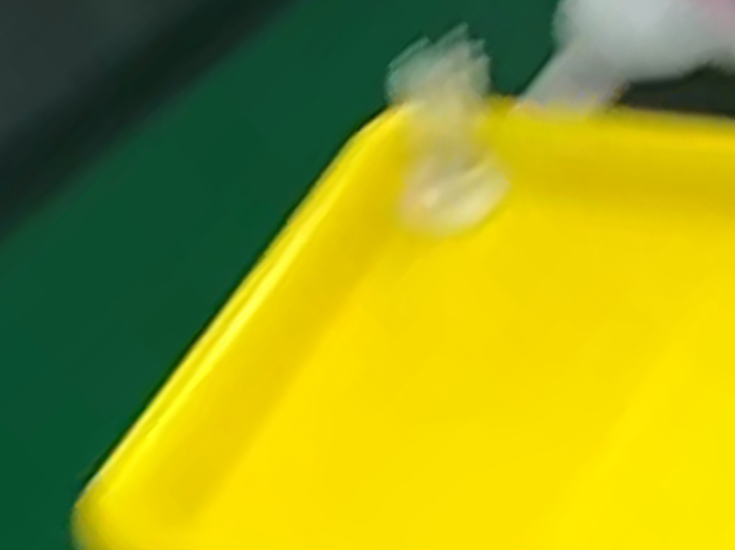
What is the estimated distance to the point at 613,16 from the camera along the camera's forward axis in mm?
666

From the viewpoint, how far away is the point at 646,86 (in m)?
0.678

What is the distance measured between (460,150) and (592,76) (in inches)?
6.87

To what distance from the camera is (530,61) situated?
0.681 m

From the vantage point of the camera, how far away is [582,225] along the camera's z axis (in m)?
0.537

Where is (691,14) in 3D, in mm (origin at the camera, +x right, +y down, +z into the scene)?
(143, -115, 650)

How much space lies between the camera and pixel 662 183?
1.716 ft

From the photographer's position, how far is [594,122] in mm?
537

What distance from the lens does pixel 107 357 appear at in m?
0.692

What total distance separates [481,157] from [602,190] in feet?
0.148

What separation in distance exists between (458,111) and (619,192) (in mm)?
65

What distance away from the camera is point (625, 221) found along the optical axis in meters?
0.531

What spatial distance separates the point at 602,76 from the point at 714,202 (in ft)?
0.586

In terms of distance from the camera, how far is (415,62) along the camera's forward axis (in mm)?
518

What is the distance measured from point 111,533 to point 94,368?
29.4cm

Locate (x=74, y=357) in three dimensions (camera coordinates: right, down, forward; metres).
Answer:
(-0.134, 0.038, 0.683)

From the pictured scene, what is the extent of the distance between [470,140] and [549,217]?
0.135ft

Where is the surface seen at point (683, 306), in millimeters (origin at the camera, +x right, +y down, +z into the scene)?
(116, 12, 536)
